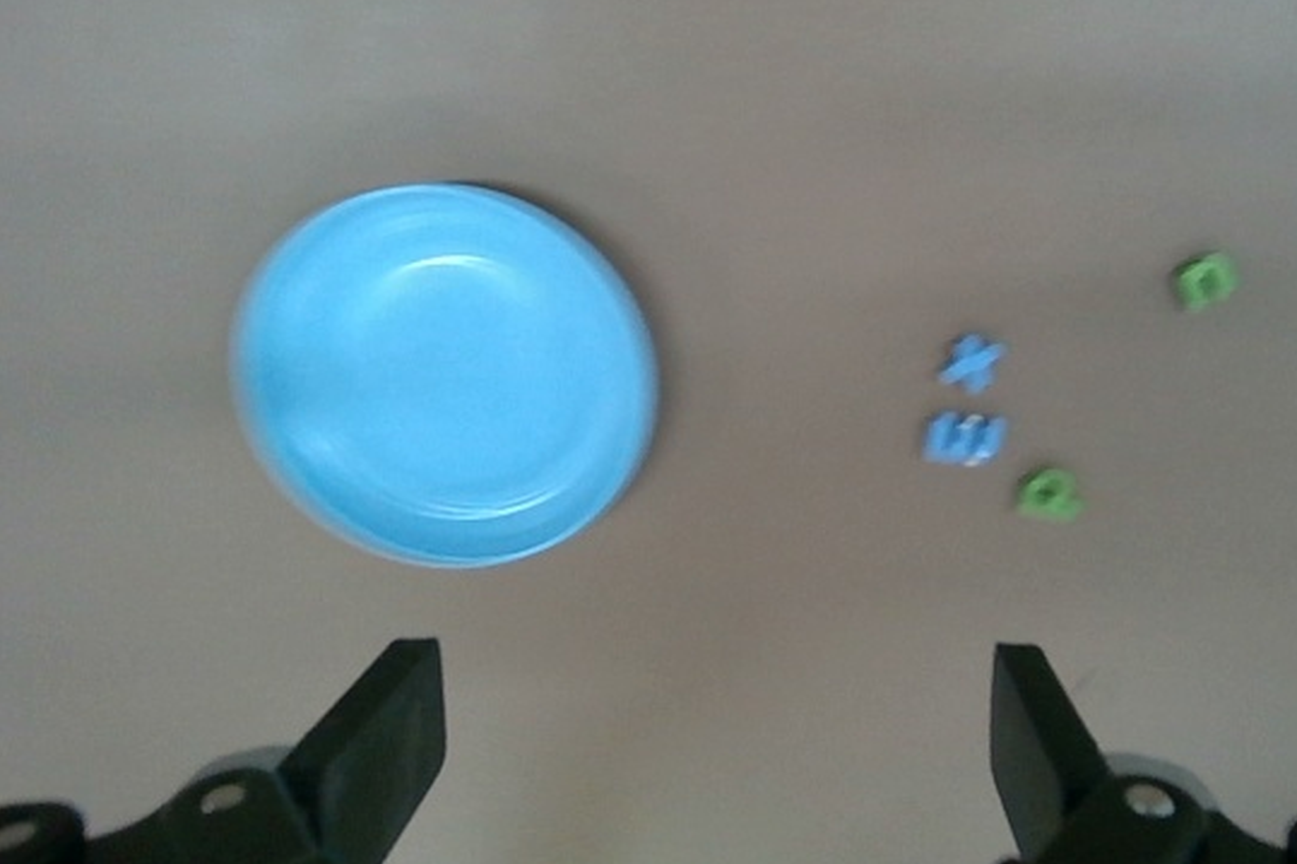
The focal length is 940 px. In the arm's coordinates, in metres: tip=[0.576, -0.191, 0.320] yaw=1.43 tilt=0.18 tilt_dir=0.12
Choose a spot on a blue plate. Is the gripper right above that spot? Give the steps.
Blue plate: pixel (443, 357)
Where the gripper would land: (724, 302)
Gap right in the picture: about -0.144 m
Gap up in the picture: about -0.022 m
Picture right, in the arm's axes = (cos(yaw), sin(yaw)) = (cos(1.43), sin(1.43)) = (0.140, 0.990)
Picture up, in the arm's axes = (-sin(yaw), cos(yaw)) = (-0.990, 0.140)
Move = gap right * picture right + gap up * picture up = -0.144 * (0.140, 0.990) + (-0.022) * (-0.990, 0.140) = (0.002, -0.146) m
New position = tip + move = (0.576, -0.191) + (0.002, -0.146) = (0.578, -0.337) m
Distance to move = sqrt(0.002^2 + (-0.146)^2) = 0.146 m
Lined up (within 0.02 m)? 0.146 >= 0.02, so no
